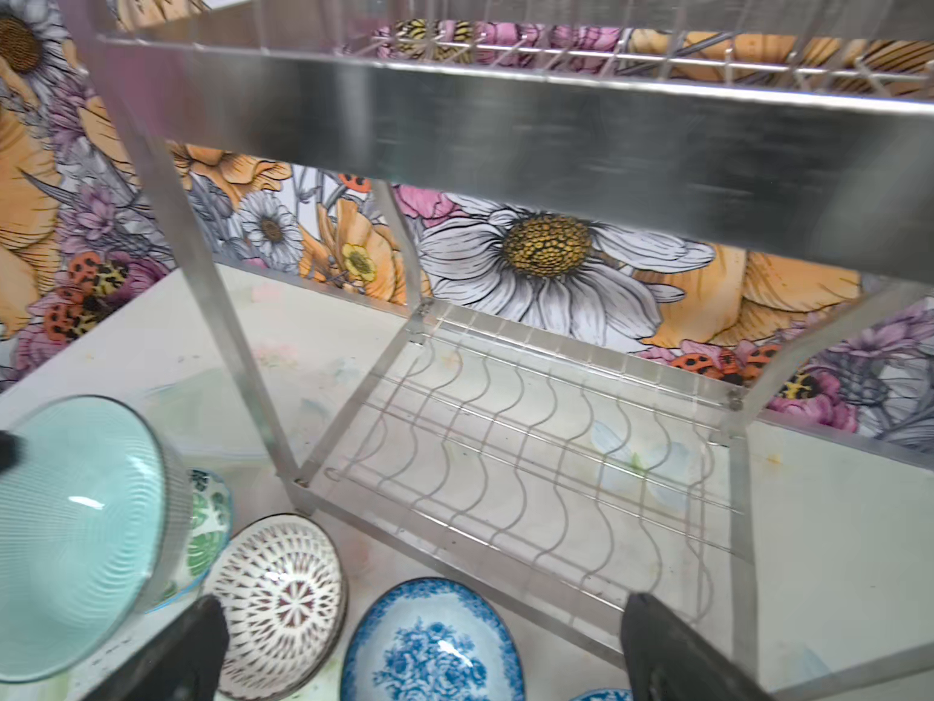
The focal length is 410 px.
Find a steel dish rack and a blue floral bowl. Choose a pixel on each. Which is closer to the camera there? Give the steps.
Steel dish rack: pixel (533, 453), depth ≈ 45.2 cm
Blue floral bowl: pixel (432, 660), depth ≈ 30.3 cm
Compare the depths: 30.3 < 45.2
Closer: blue floral bowl
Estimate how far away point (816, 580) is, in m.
0.361
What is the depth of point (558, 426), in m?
0.474
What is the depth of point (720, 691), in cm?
6.4
